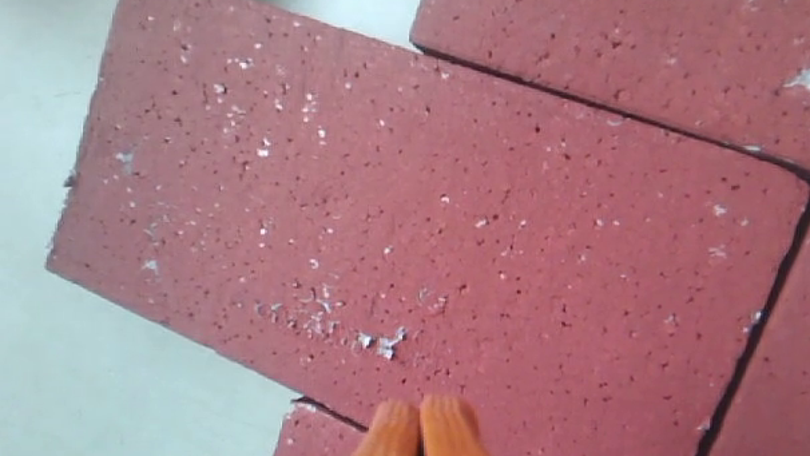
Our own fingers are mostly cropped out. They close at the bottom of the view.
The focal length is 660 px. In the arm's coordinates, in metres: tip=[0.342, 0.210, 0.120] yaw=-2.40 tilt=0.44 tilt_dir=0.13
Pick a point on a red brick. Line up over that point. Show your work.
Red brick: pixel (693, 56)
Spot straight below the gripper: (522, 351)
Gap right in the picture ≈ 0.042 m
Gap up in the picture ≈ 0.086 m
Picture right, in the arm's axes = (cos(yaw), sin(yaw)) = (cos(-2.40), sin(-2.40)) = (-0.737, -0.675)
Picture up, in the arm's axes = (-sin(yaw), cos(yaw)) = (0.675, -0.737)
Move = gap right × picture right + gap up × picture up = 0.042 × (-0.737, -0.675) + 0.086 × (0.675, -0.737) = (0.027, -0.092) m
Goal = tip + move = (0.342, 0.210) + (0.027, -0.092) = (0.369, 0.118) m
Distance to move = √(0.027² + (-0.092)²) = 0.096 m
Lined up already (within 0.02 m)? 0.096 ≥ 0.02, so no
